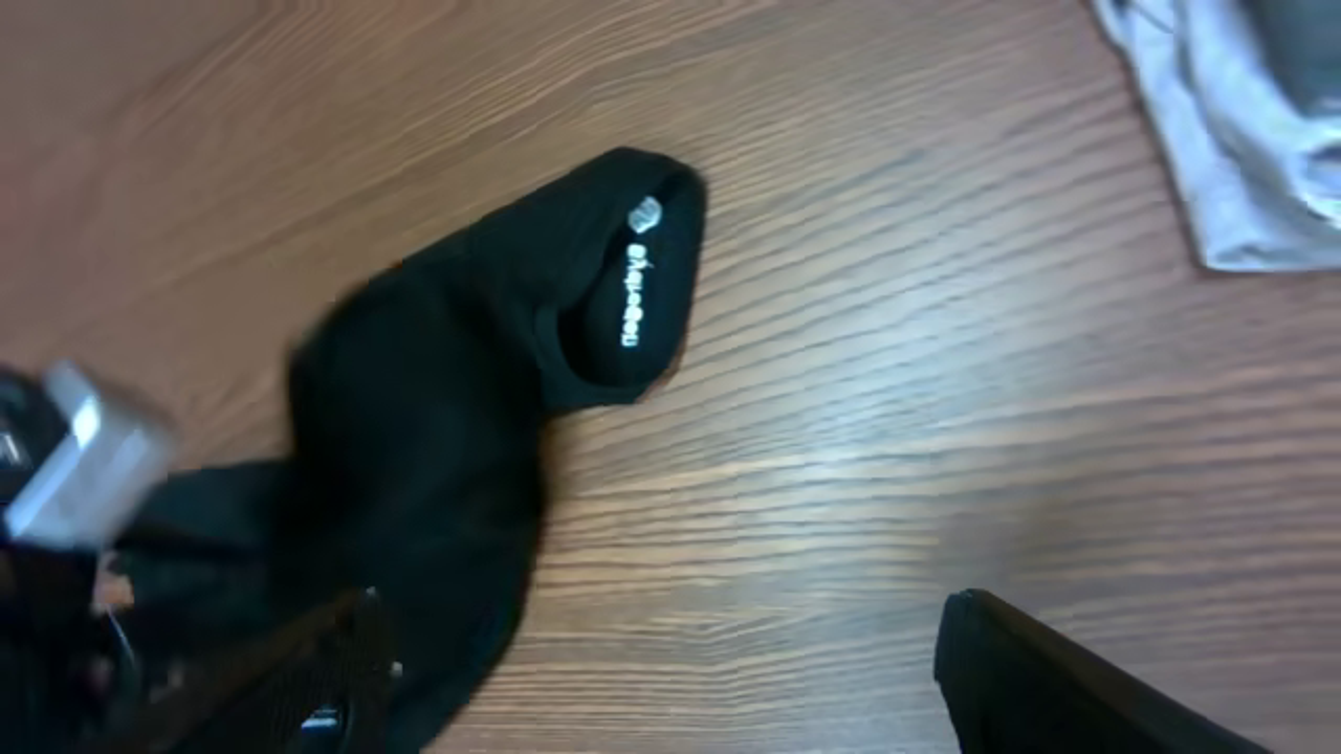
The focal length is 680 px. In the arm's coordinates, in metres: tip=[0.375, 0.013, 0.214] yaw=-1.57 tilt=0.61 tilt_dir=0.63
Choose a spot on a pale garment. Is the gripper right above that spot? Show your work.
Pale garment: at (1226, 147)
Going straight down, the gripper lands at: (857, 478)
Gap right in the image ≈ 0.126 m
Gap up in the image ≈ 0.119 m
Image right, in the arm's axes = (cos(yaw), sin(yaw)) = (cos(-1.57), sin(-1.57)) = (0.001, -1.000)
Image up, in the arm's axes = (-sin(yaw), cos(yaw)) = (1.000, 0.001)
Move = gap right × image right + gap up × image up = 0.126 × (0.001, -1.000) + 0.119 × (1.000, 0.001) = (0.119, -0.126) m
Goal = tip + move = (0.375, 0.013) + (0.119, -0.126) = (0.494, -0.113) m
Distance to move = √(0.119² + (-0.126)²) = 0.173 m
Lined up (within 0.02 m)? 0.173 ≥ 0.02, so no
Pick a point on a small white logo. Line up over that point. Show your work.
Small white logo: at (633, 277)
Going straight down, the gripper lands at: (857, 478)
Gap right in the image ≈ -0.107 m
Gap up in the image ≈ 0.095 m
Image right, in the arm's axes = (cos(yaw), sin(yaw)) = (cos(-1.57), sin(-1.57)) = (0.001, -1.000)
Image up, in the arm's axes = (-sin(yaw), cos(yaw)) = (1.000, 0.001)
Move = gap right × image right + gap up × image up = -0.107 × (0.001, -1.000) + 0.095 × (1.000, 0.001) = (0.095, 0.107) m
Goal = tip + move = (0.375, 0.013) + (0.095, 0.107) = (0.470, 0.120) m
Distance to move = √(0.095² + 0.107²) = 0.143 m
Lined up to begin with (within 0.02 m)? 0.143 ≥ 0.02, so no
